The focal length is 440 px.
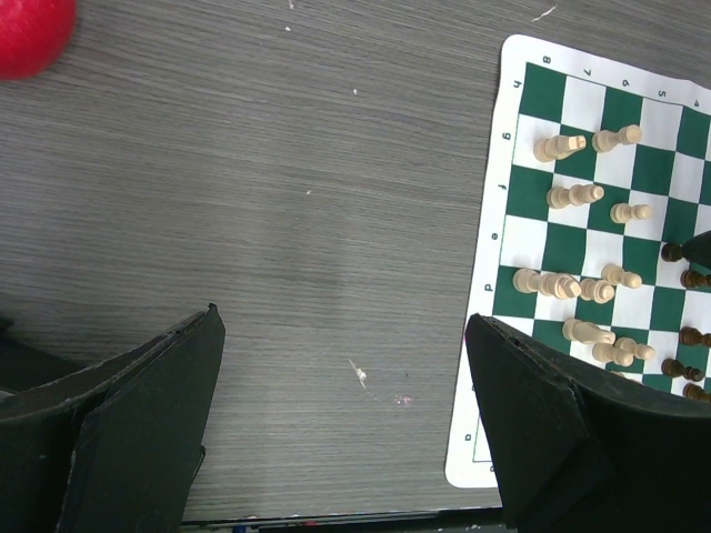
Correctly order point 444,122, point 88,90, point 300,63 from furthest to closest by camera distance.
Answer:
point 444,122 → point 300,63 → point 88,90

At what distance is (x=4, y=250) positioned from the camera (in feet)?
0.779

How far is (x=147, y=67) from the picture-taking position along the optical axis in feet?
0.821

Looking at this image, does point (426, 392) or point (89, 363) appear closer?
point (89, 363)

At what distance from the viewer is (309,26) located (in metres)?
0.273

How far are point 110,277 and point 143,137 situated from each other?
3.30 inches

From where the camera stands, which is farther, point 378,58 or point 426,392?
point 426,392

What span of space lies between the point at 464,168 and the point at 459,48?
0.082 m

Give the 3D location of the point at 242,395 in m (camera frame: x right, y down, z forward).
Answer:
(-0.072, 0.081, 0.277)

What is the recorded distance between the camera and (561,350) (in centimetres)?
33.7

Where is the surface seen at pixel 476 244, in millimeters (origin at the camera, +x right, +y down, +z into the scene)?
(86, -17, 313)

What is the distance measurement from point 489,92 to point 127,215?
0.253 metres

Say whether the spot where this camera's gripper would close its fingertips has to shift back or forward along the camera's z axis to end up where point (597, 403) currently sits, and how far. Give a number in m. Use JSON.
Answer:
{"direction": "back", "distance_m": 0.077}

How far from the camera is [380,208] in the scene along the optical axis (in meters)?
0.293

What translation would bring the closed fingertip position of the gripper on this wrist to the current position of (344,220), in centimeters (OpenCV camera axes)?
(-0.4, -5.0, 13.8)

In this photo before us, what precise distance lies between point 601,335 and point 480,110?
18.3cm

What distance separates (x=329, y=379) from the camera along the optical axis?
0.291 m

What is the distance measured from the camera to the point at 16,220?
0.780 ft

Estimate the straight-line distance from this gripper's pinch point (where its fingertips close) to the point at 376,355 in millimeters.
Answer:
156

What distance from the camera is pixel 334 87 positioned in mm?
280

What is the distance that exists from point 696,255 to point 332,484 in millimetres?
317

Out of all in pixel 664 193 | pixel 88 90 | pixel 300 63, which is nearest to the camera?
pixel 88 90

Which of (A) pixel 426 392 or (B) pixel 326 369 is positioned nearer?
(B) pixel 326 369

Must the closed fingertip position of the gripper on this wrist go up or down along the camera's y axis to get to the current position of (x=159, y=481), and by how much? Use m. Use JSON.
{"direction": "down", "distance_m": 0.029}

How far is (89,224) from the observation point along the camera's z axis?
9.75 inches

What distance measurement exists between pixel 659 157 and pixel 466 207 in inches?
7.05

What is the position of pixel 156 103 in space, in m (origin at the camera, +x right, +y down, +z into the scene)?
(-0.117, -0.096, 0.253)
